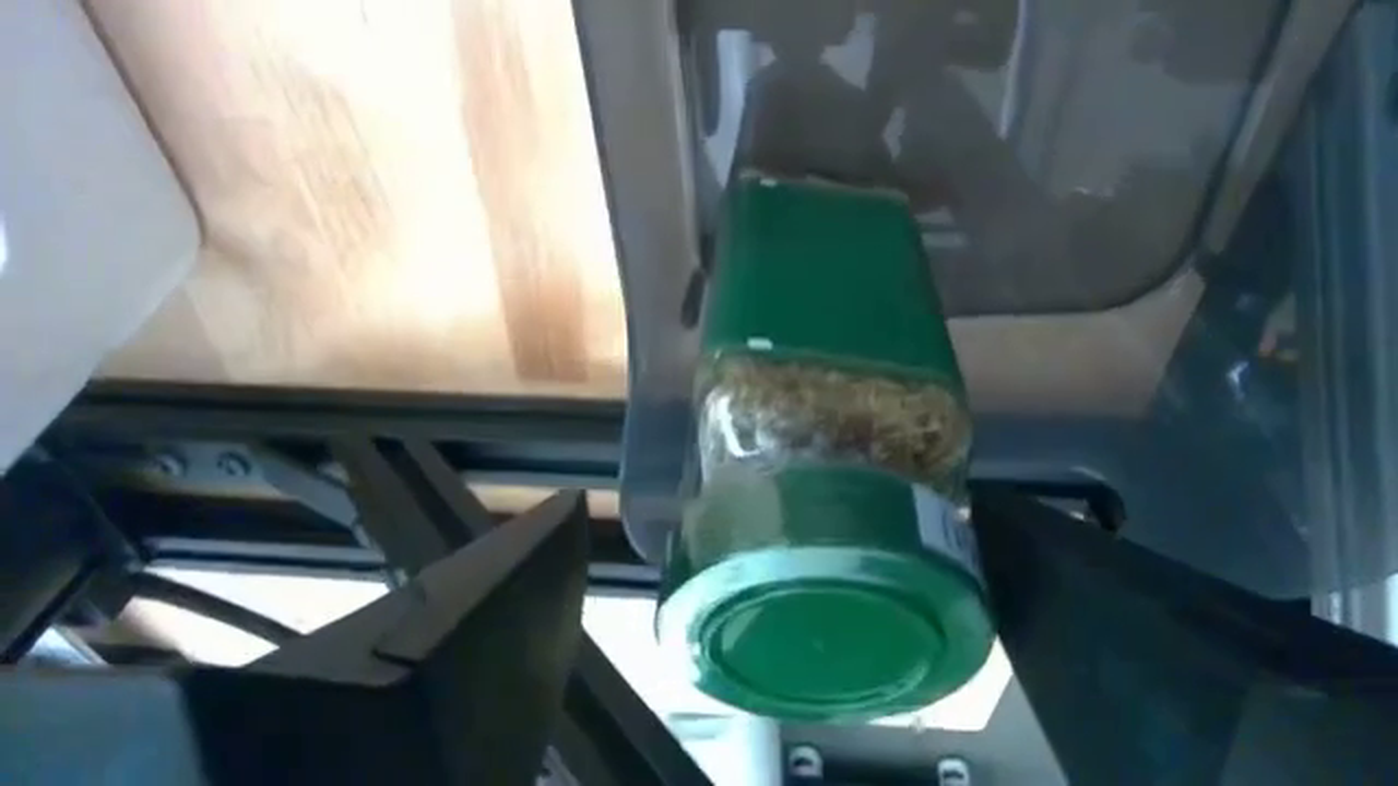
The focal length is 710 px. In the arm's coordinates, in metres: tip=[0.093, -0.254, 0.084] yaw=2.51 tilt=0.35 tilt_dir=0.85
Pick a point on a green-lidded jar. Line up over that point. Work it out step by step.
Green-lidded jar: at (822, 618)
Going straight down, the gripper lands at: (770, 524)
Gap right in the picture: about 0.006 m
Gap up in the picture: about 0.003 m
Picture right, in the arm's axes = (cos(yaw), sin(yaw)) = (cos(2.51), sin(2.51)) = (-0.807, 0.590)
Picture up, in the arm's axes = (-sin(yaw), cos(yaw)) = (-0.590, -0.807)
Move = gap right * picture right + gap up * picture up = 0.006 * (-0.807, 0.590) + 0.003 * (-0.590, -0.807) = (-0.007, 0.001) m
Target = tip + move = (0.093, -0.254) + (-0.007, 0.001) = (0.086, -0.253) m
Length of the move = sqrt((-0.007)^2 + 0.001^2) = 0.007 m
Lined up before moving (within 0.02 m)? 0.007 < 0.02, so yes
